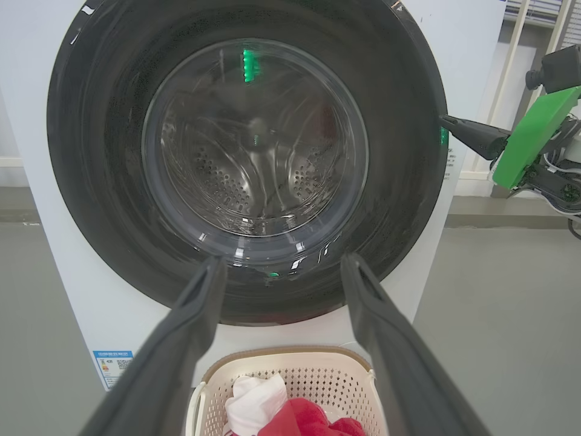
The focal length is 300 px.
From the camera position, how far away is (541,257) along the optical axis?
1321mm

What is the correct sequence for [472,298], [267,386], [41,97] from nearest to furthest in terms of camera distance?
[41,97] < [267,386] < [472,298]

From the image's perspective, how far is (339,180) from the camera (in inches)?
17.21

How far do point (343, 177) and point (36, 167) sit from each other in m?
0.406

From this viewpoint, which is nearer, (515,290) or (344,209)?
(344,209)

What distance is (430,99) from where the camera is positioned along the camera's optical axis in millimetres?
358

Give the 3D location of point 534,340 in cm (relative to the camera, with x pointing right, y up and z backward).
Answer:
(73.3, -36.5, -83.2)

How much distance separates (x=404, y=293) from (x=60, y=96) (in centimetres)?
53.7

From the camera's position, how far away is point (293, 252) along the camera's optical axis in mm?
466

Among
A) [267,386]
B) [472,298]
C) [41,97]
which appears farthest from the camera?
[472,298]

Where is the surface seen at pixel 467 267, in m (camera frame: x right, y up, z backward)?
(0.716, -0.199, -1.163)

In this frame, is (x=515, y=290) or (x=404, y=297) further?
(x=515, y=290)

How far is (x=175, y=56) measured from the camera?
340 mm

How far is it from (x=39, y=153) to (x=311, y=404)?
1.776 feet

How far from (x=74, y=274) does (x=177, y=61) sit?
1.131 ft

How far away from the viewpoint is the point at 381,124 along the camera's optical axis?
15.19 inches

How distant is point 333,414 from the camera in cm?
53.9

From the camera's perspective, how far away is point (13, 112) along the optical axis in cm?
34.1

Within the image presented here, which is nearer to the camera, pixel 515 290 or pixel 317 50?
pixel 317 50

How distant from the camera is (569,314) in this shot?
96.6 cm

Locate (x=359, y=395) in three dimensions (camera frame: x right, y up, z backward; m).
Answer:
(0.127, -0.324, -0.518)

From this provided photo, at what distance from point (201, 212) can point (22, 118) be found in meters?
0.237

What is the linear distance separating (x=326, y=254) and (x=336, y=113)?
208 mm
